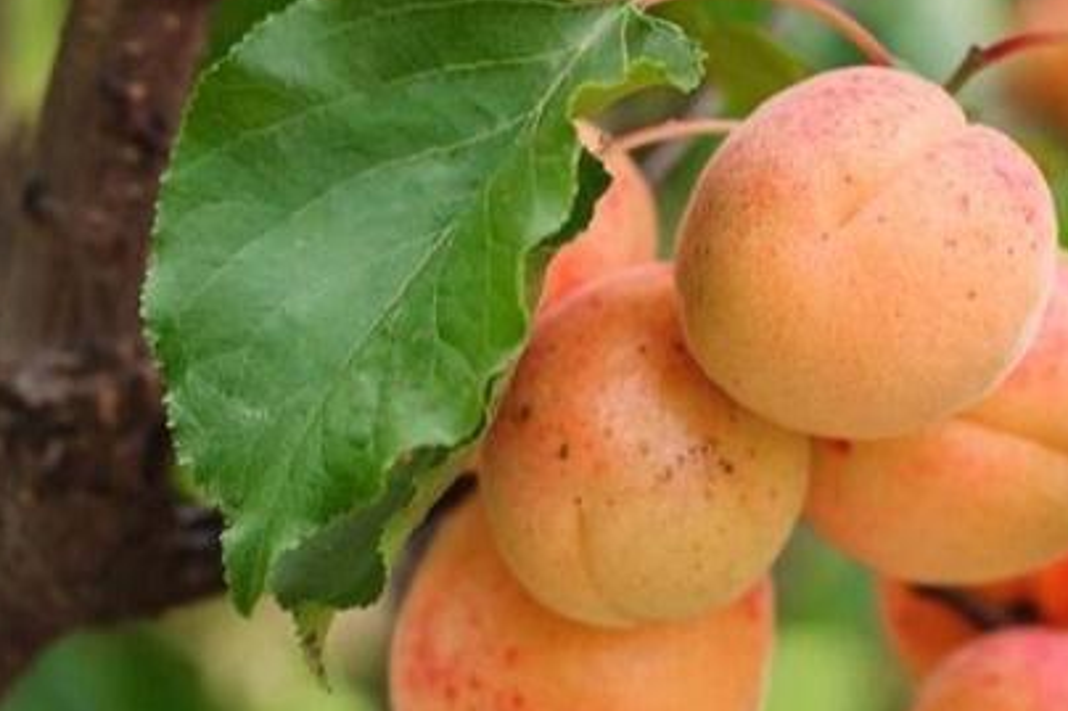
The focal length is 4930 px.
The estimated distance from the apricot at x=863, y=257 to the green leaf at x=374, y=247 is 5.2 cm.
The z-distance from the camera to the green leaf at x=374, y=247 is 52.9 cm.
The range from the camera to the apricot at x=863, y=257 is 53.1 cm.
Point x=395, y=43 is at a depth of 54.6 cm.
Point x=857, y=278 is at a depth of 53.1 cm.
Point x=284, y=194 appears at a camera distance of 53.5 cm.
